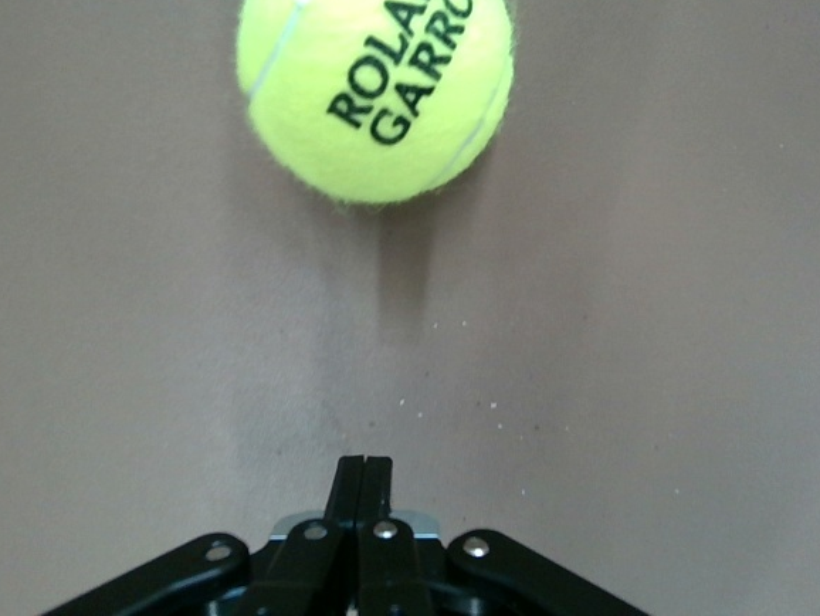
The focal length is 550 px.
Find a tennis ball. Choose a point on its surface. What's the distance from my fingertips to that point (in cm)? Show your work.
Where the fingertips would meet: pixel (365, 489), depth ≈ 16.4 cm
Tennis ball: pixel (375, 37), depth ≈ 10.9 cm
Ahead = object depth − fingertip depth = 10.9 − 16.4 = -5.5 cm
Right of the fingertips ≈ 0.5 cm
Down from the fingertips ≈ -11.1 cm
Distance = √(ahead² + right² + down²) = √((-5.5)² + 0.5² + (-11.1)²) = 12.4 cm
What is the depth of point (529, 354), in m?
0.210
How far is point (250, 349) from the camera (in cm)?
20.2
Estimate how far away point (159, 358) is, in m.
0.201
